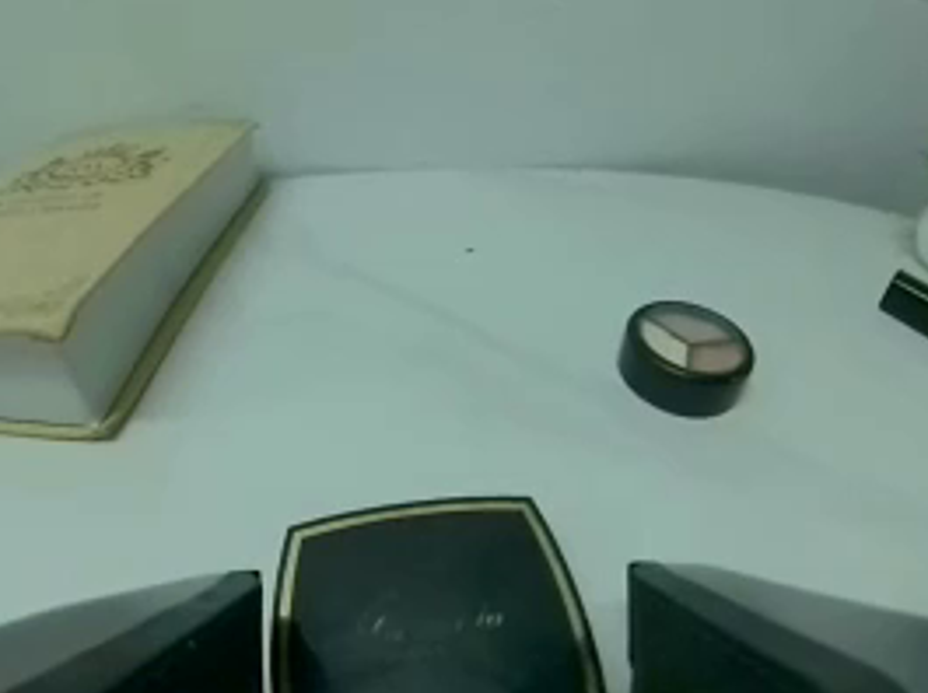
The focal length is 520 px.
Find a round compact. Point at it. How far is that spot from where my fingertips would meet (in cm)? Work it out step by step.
Where the fingertips would meet: at (492, 567), depth ≈ 11.0 cm
Round compact: at (684, 355), depth ≈ 18.1 cm
Forward = object depth - fingertip depth = 18.1 - 11.0 = 7.1 cm
Right of the fingertips ≈ 7.4 cm
Down from the fingertips ≈ -4.3 cm
Distance = √(forward² + right² + down²) = √(7.1² + 7.4² + (-4.3)²) = 11.1 cm
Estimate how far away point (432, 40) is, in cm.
31.6
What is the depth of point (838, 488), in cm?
15.4
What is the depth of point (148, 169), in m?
0.237
